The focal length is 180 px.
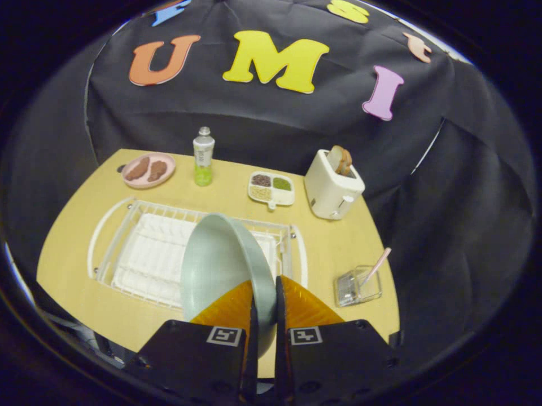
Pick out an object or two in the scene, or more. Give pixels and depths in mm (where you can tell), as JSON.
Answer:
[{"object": "pale grey-green plate", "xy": [220, 264]}, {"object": "divided snack tray", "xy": [271, 189], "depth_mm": 662}, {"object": "pink-handled spoon", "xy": [377, 266], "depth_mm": 343}, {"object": "white wire dish rack", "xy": [152, 254]}, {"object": "small clear basket", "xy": [355, 286]}]

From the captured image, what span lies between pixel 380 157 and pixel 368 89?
41.4cm

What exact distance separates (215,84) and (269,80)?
0.210 metres

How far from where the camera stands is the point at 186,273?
0.224 meters

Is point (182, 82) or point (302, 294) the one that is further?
point (182, 82)

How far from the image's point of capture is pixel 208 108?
0.610 m

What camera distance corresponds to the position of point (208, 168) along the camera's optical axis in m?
0.556

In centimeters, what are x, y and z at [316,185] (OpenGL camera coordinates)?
(15.4, 6.7, -60.3)

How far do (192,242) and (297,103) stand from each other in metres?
0.686

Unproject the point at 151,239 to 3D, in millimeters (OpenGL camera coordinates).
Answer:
(-304, -105, -378)

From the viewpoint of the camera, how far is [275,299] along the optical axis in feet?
0.358

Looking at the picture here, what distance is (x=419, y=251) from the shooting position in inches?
25.38

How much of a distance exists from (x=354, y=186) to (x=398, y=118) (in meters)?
0.559

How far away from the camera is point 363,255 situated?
0.545 metres

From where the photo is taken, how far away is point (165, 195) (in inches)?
20.15

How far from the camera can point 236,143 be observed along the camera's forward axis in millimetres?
746

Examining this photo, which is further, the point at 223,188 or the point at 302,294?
the point at 223,188

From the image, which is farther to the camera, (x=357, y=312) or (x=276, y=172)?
(x=276, y=172)
